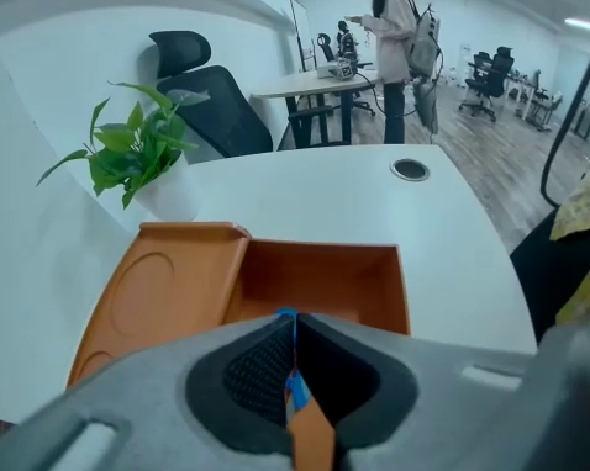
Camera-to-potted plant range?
20.2 centimeters

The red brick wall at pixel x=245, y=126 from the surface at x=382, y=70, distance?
I don't see any red brick wall in this image.

